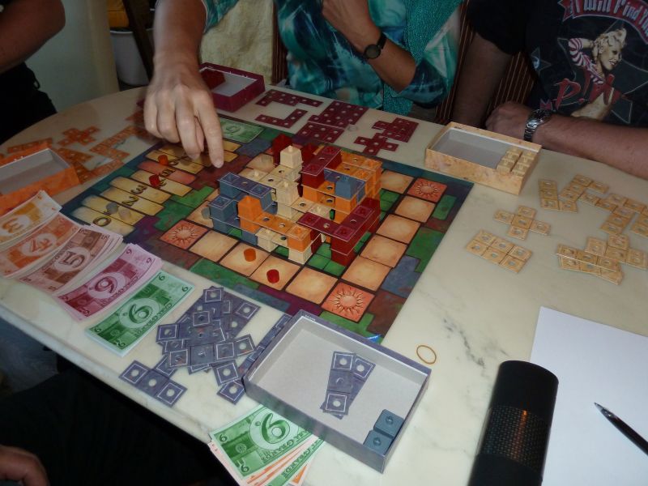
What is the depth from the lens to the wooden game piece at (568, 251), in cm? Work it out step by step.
Edge pixels: (556, 249), (577, 253)
Real size across the line of sight ≈ 2.7 cm
Apparent size = √((577 − 556)² + (253 − 249)²) = 21 px
Focal length ≈ 500 px
Distance from the camera = focal length × real size ÷ apparent size = 500 × 2.7 ÷ 21 = 64.3 cm
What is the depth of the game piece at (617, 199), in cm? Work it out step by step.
Edge pixels: (606, 196), (624, 202)
Real size across the line of sight ≈ 2.7 cm
Apparent size = √((624 − 606)² + (202 − 196)²) = 19 px
Distance from the camera = focal length × real size ÷ apparent size = 500 × 2.7 ÷ 19 = 71.1 cm
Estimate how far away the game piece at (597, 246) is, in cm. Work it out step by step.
Edge pixels: (585, 243), (606, 249)
Real size across the line of sight ≈ 2.8 cm
Apparent size = √((606 − 585)² + (249 − 243)²) = 22 px
Distance from the camera = focal length × real size ÷ apparent size = 500 × 2.8 ÷ 22 = 63.6 cm
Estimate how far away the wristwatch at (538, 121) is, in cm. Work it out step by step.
Edge pixels: (546, 109), (524, 140)
Real size across the line of sight ≈ 6.4 cm
Apparent size = √((546 − 524)² + (140 − 109)²) = 38 px
Distance from the camera = focal length × real size ÷ apparent size = 500 × 6.4 ÷ 38 = 84.2 cm
